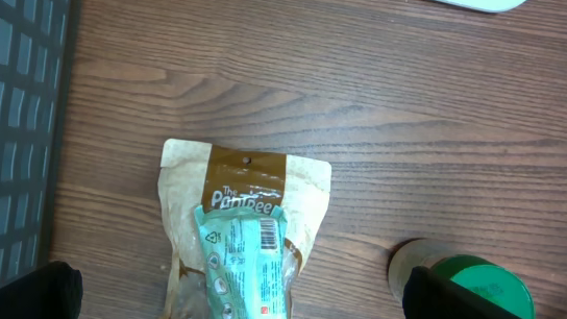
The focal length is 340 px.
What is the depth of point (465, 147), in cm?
31.1
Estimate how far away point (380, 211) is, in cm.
31.2
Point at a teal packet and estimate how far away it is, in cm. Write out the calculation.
Position in the image: (241, 232)
Edges: (206, 278), (283, 276)
Span in the image = sqrt((283 - 206)**2 + (278 - 276)**2) = 77 px
Physical span ~ 6.1 cm
Depth = focal length * physical span / span in the image = 340 * 6.1 / 77 = 26.9 cm
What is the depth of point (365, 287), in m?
0.312
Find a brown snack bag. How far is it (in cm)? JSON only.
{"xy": [218, 177], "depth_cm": 29.2}
